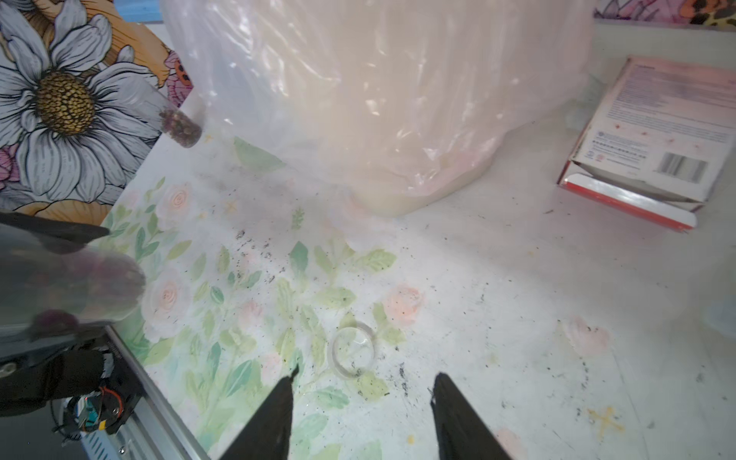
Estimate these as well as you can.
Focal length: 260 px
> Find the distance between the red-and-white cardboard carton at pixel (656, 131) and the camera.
24.1cm.
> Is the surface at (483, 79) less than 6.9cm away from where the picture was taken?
Nope.
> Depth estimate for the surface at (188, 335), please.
39.3cm.
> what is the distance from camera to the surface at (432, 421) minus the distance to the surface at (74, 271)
12.1cm.
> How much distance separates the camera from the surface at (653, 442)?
21.3cm.
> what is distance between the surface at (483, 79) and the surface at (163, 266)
53.7cm.
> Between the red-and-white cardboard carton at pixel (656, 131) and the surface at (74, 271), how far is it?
46.2cm.
